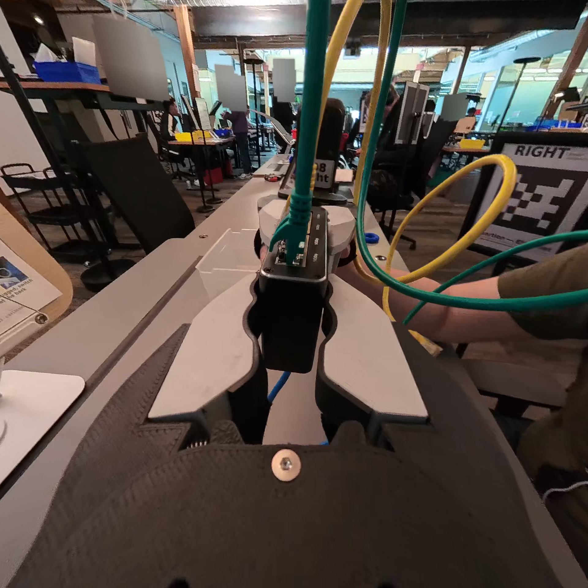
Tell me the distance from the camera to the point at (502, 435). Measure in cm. Somewhere near 32.0 cm.
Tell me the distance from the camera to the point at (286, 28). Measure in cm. Somewhere near 474.2 cm.
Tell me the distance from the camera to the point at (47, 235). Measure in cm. Somewhere near 257.7 cm.
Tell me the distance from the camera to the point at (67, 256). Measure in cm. Somewhere near 206.8 cm.
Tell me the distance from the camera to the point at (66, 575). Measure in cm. Somewhere near 3.8 cm.
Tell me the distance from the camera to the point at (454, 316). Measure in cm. Somewhere near 40.3 cm.
